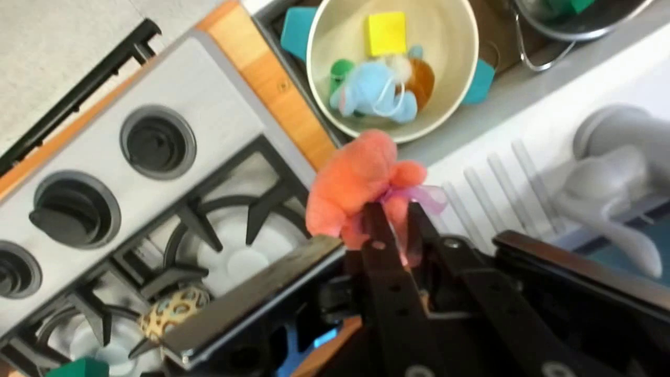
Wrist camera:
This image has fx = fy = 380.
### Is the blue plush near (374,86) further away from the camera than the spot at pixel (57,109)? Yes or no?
no

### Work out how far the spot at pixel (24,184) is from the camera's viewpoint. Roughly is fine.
26 centimeters

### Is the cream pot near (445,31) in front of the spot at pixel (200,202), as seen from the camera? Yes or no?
no

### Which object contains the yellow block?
The yellow block is in the cream pot with teal handles.

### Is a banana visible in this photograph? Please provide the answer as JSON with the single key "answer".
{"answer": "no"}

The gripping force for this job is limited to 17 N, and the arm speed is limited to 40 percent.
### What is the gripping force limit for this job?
The gripping force limit is 17 N.

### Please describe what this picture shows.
The picture shows a gripper holding an orange-pink plush toy above a kitchen set, with a stove on the left, a pot containing soft toys and a block at the top, and a sink with a tap on the right.

